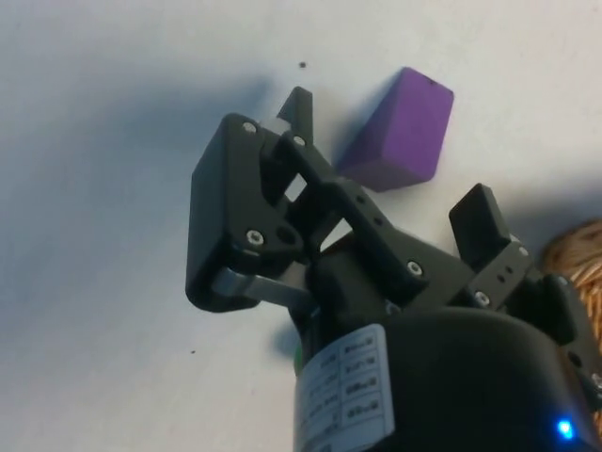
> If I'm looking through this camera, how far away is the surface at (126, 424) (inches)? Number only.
14.3
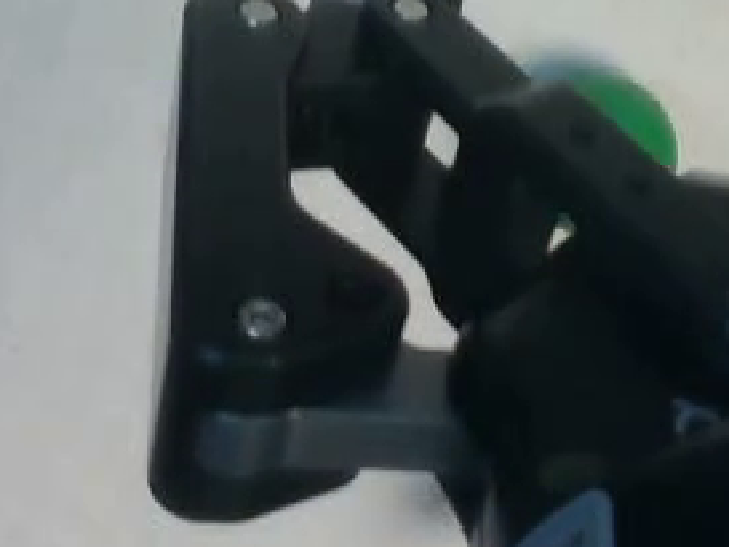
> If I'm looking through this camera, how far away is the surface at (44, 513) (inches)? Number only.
20.9
